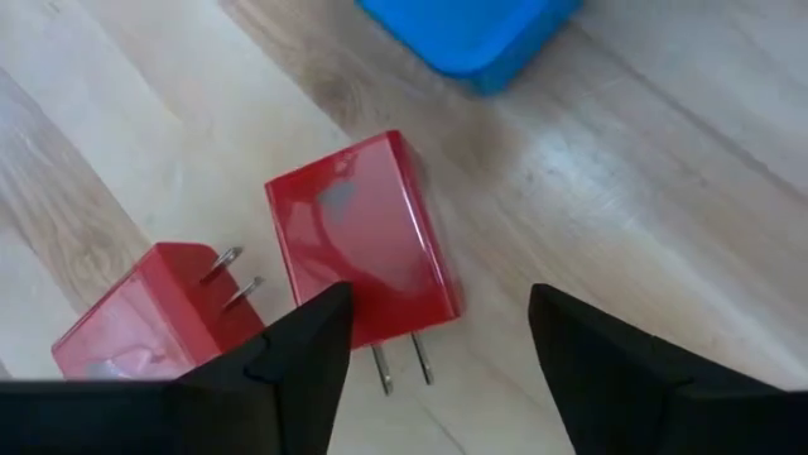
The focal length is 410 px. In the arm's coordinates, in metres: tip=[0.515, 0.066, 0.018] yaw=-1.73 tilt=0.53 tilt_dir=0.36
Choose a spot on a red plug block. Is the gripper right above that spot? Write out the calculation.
Red plug block: pixel (362, 236)
Where the gripper would land: (444, 299)
Offset right in the image: about -0.021 m
Offset up in the image: about 0.017 m
Image right, in the arm's axes = (cos(yaw), sin(yaw)) = (cos(-1.73), sin(-1.73)) = (-0.159, -0.987)
Image up, in the arm's axes = (-sin(yaw), cos(yaw)) = (0.987, -0.159)
Move = offset right * image right + offset up * image up = -0.021 * (-0.159, -0.987) + 0.017 * (0.987, -0.159) = (0.020, 0.018) m
New position = tip + move = (0.515, 0.066) + (0.020, 0.018) = (0.535, 0.084) m
Length of the move = sqrt(0.020^2 + 0.018^2) = 0.027 m
Lined up (within 0.02 m)? 0.027 >= 0.02, so no
